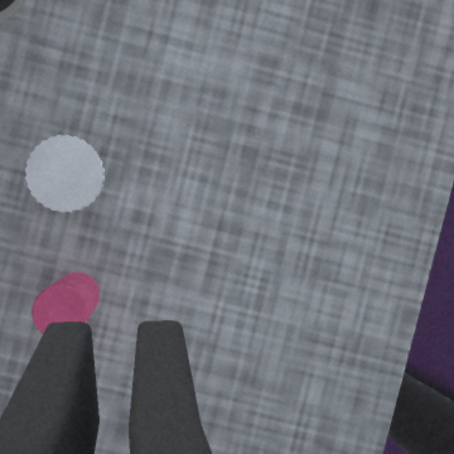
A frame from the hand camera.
Question: Tool tip moves 4.2 inches along its heading. Still short of the cylinder afterwards? Answer in JSON.
Answer: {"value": true}

Question: How much more forward travel do the fingers need to be level with the cap, in inches? Answer in JSON.
Answer: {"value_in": 10.3}

Question: How far am I from pixel (332, 117), measured at the fingertips, in inches? Answer in JSON.
Answer: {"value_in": 12.6}

Question: Pixel (327, 385), left or right of the fingertips, and how much, in inches? Answer in JSON. Positive means right.
Answer: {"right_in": 4.7}

Question: Checking alignment with the cap: does the arm go left or right? Answer in JSON.
Answer: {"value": "left"}

Question: Going 5 inches along the direction the fingers point: short of pixel (327, 385) still? Answer in JSON.
Answer: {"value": true}

Question: The cylinder on the left side of the tool? Answer in JSON.
Answer: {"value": true}

